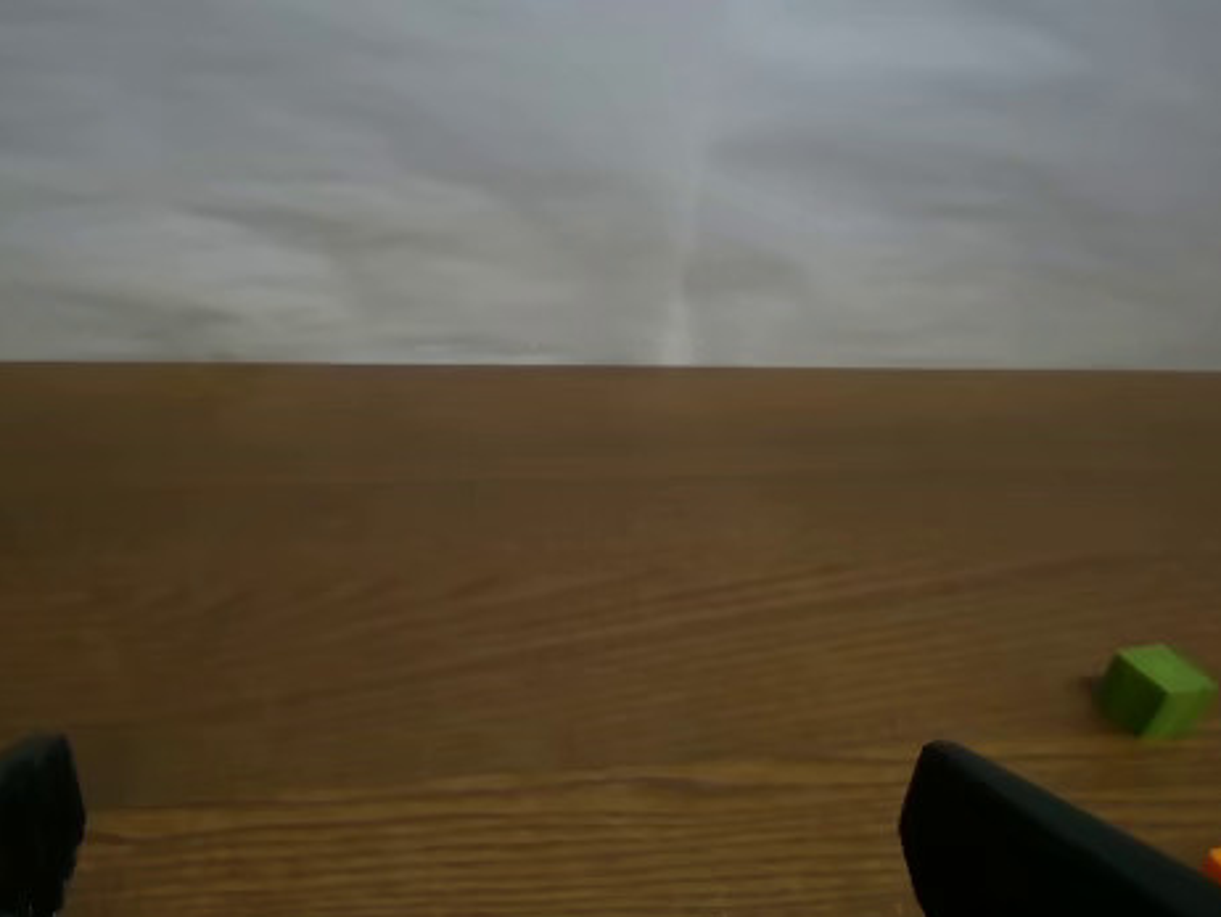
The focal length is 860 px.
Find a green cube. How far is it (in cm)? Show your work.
Position in the image: (1158, 691)
Edge pixels: (1126, 731), (1178, 654)
Size in pixels = √((1178 - 1126)² + (731 - 654)²) = 93 px
Actual size ≈ 3.9 cm
Depth = focal length × actual size / size in pixels = 860 × 3.9 / 93 = 36.1 cm
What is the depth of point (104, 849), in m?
0.28
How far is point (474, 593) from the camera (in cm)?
41.1
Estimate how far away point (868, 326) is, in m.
0.69
